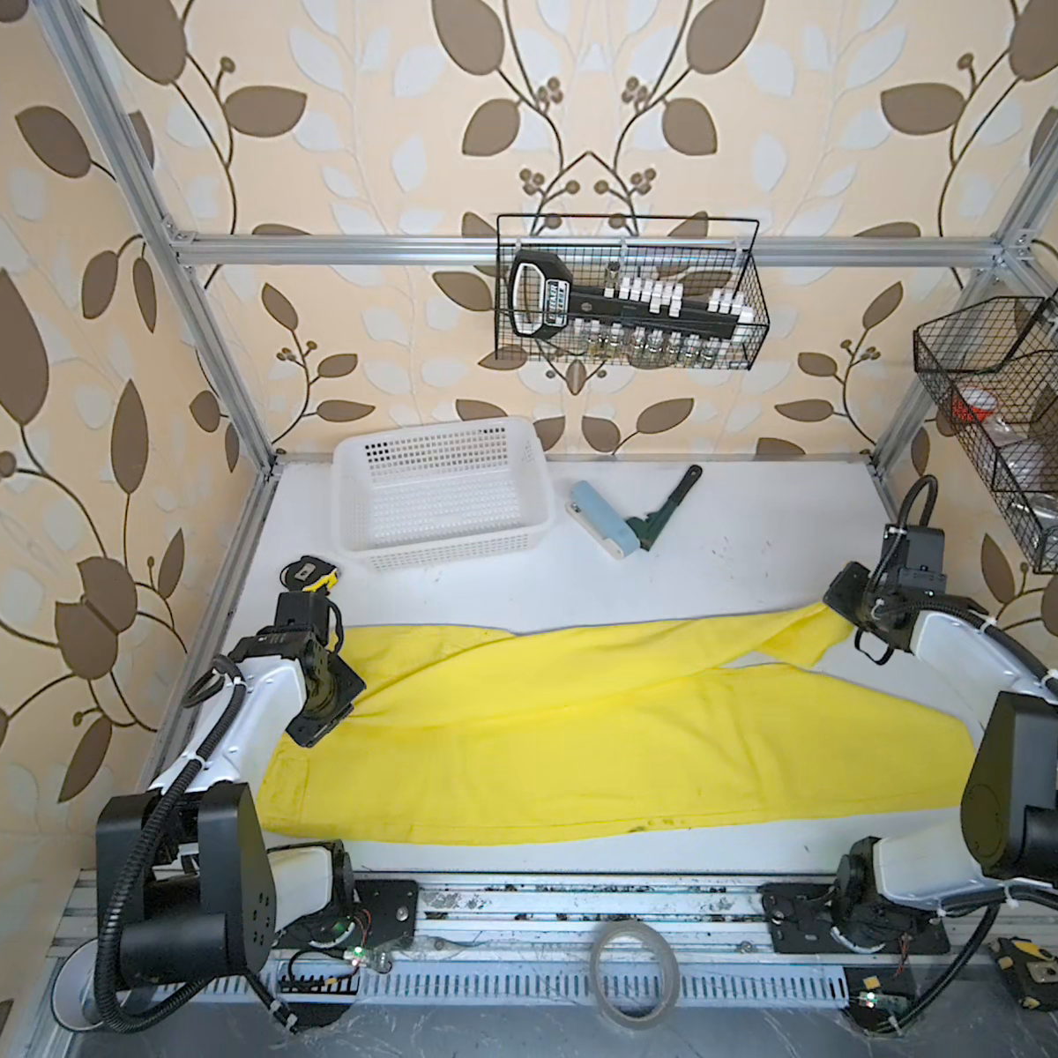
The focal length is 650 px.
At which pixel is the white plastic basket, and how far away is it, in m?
(415, 493), 1.180 m
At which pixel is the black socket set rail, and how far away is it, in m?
(544, 298), 0.865 m
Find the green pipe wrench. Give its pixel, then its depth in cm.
(649, 527), 111.2 cm
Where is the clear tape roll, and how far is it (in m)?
(662, 1008), 0.667 m
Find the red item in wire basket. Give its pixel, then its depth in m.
(979, 405), 0.823 m
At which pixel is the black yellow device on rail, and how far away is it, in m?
(1037, 979), 0.691 m
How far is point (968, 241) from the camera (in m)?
0.930
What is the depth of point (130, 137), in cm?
82.9
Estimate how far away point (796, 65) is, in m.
0.774
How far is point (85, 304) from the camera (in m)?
0.787
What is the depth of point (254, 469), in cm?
126.1
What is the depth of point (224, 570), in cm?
113.2
